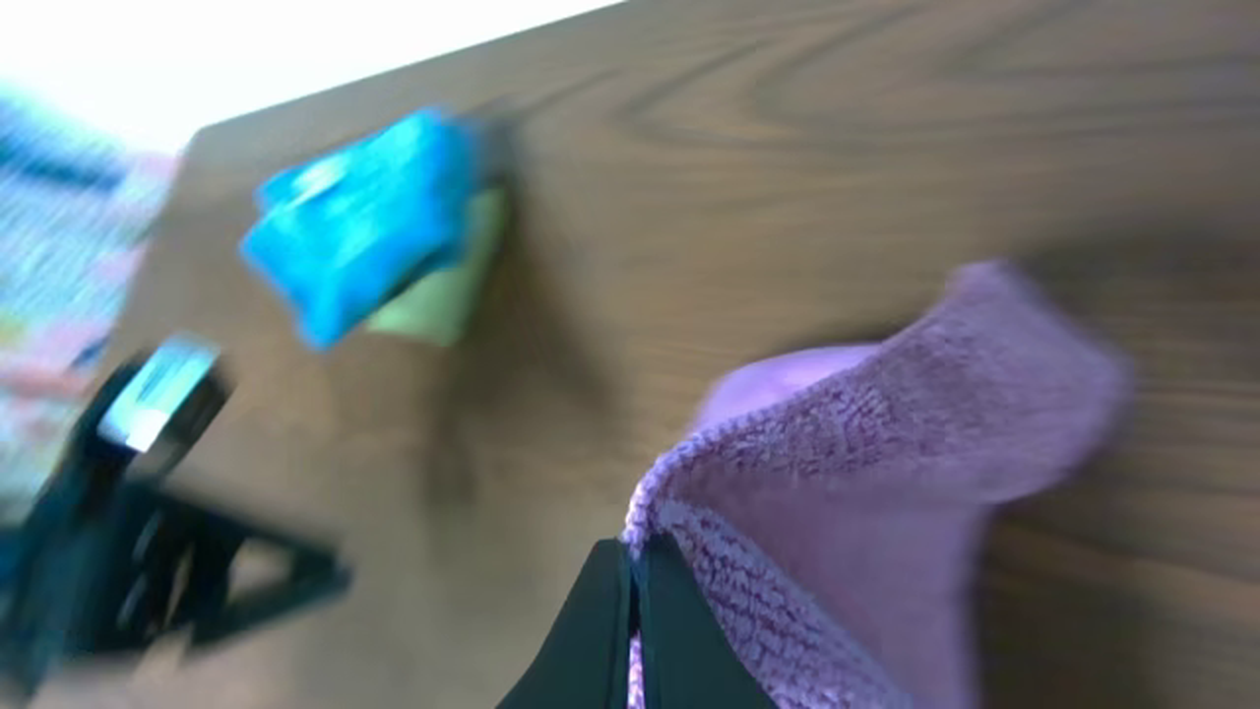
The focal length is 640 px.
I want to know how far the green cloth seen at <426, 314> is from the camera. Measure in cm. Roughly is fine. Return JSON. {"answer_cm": 43}
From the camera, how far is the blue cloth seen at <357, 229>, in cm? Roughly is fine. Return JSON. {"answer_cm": 43}
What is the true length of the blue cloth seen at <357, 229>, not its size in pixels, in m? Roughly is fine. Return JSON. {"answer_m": 0.17}
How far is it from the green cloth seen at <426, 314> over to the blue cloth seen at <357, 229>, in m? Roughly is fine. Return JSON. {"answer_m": 0.07}
